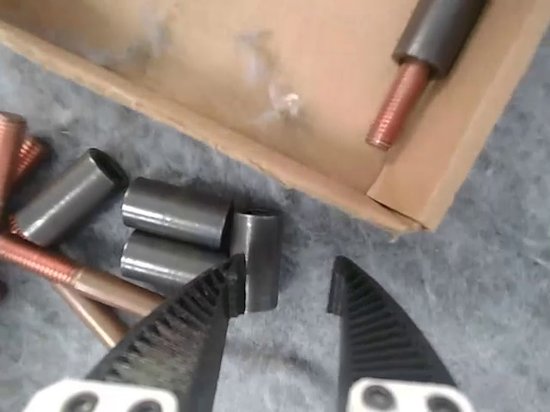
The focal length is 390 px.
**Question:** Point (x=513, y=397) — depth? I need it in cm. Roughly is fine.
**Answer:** 14 cm

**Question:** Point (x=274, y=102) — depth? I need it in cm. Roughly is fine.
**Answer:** 15 cm

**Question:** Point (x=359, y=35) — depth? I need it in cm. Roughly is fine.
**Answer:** 14 cm

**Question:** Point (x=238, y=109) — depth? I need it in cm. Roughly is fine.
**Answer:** 15 cm

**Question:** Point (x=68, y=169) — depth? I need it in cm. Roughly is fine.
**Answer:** 14 cm

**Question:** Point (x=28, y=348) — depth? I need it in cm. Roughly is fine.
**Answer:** 15 cm

